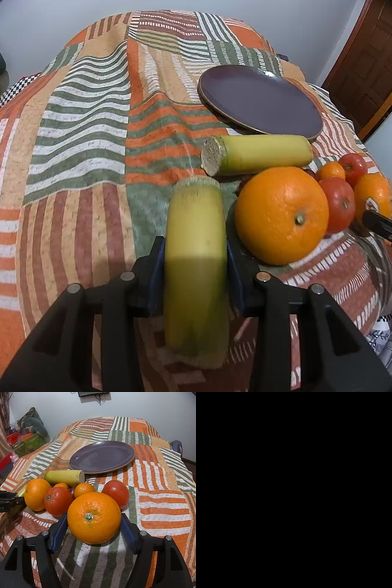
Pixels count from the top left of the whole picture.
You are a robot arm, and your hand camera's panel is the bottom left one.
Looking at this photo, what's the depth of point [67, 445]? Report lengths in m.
~0.330 meters.
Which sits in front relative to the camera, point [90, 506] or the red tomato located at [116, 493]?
Point [90, 506].
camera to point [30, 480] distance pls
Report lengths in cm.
~23.8 centimeters.
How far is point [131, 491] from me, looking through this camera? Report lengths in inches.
~6.5 inches.
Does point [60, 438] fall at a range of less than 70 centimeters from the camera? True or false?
True.
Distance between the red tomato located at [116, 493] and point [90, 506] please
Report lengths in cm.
~4.8 centimeters.
